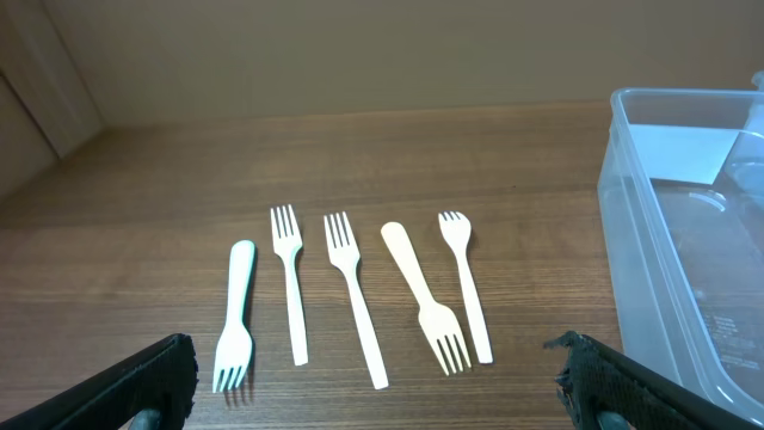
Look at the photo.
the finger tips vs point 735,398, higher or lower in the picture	Higher
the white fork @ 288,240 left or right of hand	Left
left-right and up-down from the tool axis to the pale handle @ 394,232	1.1cm to the right and 10.5cm down
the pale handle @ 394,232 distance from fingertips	27.6cm
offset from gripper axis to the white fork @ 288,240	9.1cm to the left and 11.4cm down
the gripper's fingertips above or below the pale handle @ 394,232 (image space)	Below
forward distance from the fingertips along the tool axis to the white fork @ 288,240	25.4cm
